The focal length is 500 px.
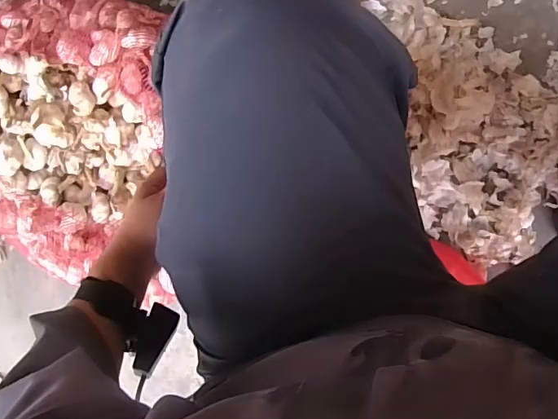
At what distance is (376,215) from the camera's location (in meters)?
0.376

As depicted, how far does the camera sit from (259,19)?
12.34 inches

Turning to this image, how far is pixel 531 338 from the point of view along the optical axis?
36.4 centimetres

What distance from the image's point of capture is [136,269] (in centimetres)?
46.4

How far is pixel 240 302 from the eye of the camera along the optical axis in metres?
0.365

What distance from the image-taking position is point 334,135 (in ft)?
1.120

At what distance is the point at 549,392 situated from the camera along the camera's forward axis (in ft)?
0.734
